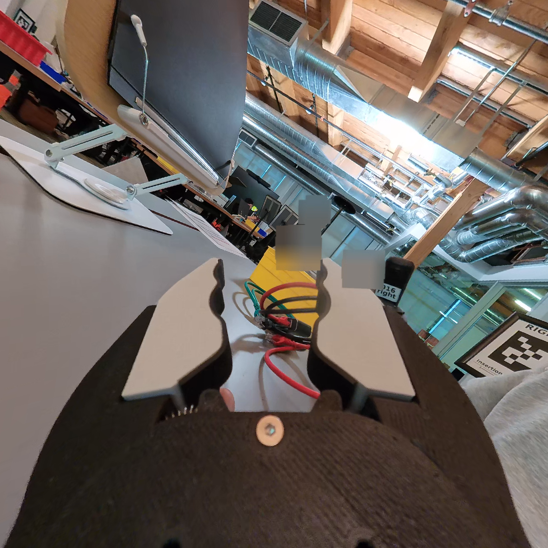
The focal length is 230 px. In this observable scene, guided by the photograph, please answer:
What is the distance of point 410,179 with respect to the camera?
13.867 feet

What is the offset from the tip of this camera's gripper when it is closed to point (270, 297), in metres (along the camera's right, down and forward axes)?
(-0.005, 0.059, 0.334)

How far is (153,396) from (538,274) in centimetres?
426.9

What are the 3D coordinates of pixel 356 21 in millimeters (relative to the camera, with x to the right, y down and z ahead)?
(987, -3013, 2747)

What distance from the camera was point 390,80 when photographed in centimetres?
295.5

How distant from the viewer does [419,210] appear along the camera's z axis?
12.855 feet

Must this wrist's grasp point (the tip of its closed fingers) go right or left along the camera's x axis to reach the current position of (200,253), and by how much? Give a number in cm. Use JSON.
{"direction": "left", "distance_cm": 16.1}

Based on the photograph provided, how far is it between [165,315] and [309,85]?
3.672m

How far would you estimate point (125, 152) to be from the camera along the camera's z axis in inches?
122.89

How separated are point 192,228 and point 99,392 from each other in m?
0.669

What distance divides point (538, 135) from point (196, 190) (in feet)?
10.828

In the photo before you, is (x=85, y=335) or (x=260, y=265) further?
(x=260, y=265)

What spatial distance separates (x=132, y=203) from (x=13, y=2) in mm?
5834

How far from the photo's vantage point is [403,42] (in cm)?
259.1

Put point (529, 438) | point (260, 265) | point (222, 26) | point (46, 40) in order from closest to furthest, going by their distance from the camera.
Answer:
point (529, 438)
point (222, 26)
point (260, 265)
point (46, 40)

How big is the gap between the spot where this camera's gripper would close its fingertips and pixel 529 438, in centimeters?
35.2

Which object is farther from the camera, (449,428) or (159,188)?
(159,188)

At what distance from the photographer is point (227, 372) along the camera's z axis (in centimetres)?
7.7

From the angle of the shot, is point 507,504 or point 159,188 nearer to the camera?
point 507,504

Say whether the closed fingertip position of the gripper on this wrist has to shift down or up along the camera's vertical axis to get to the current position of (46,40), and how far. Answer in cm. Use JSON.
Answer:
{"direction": "up", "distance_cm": 328.2}

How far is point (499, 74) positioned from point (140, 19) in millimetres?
3531

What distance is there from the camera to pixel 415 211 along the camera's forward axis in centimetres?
396.5

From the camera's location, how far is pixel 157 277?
0.287m

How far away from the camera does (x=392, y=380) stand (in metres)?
0.064

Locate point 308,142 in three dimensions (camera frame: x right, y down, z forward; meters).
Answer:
(0.740, -2.834, 4.947)

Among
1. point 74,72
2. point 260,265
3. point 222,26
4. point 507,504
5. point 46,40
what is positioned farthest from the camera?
point 46,40

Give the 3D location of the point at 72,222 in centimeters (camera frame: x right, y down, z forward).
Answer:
(-22.8, -5.9, 26.1)
